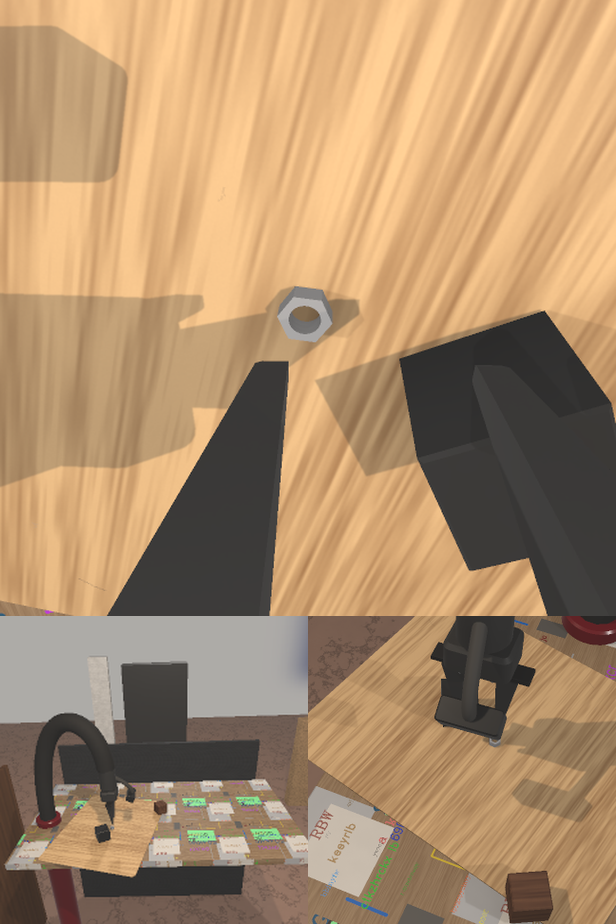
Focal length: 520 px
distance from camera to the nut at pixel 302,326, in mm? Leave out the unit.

143

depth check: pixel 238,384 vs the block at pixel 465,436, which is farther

pixel 238,384

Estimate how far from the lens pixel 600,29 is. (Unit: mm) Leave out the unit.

108

